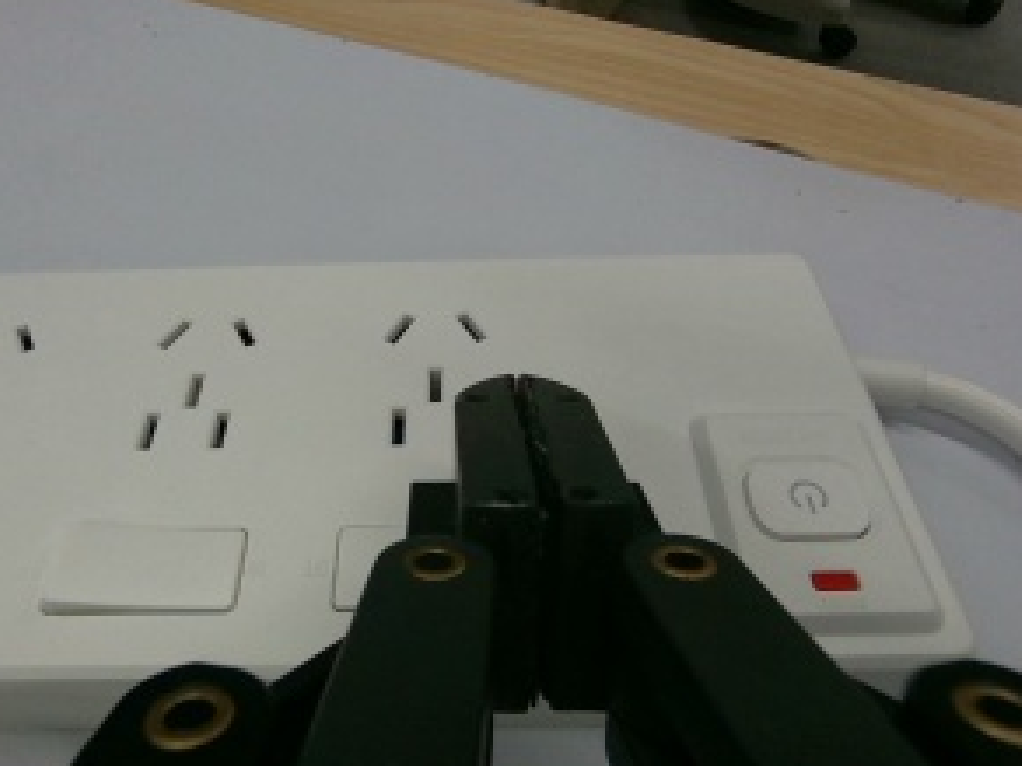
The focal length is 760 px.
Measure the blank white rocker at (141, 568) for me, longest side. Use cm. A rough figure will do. About 3 cm
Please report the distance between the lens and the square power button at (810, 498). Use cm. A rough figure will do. About 12 cm
